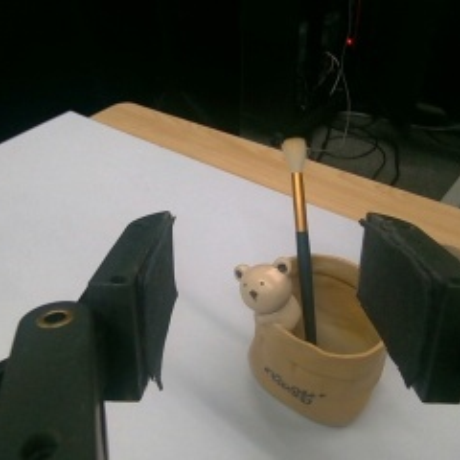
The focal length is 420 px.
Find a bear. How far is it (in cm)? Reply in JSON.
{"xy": [263, 280], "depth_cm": 21.2}
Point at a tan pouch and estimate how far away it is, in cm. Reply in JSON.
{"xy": [321, 378], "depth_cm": 21.7}
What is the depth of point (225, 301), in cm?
33.3
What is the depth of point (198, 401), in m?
0.272
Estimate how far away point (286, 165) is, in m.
0.512
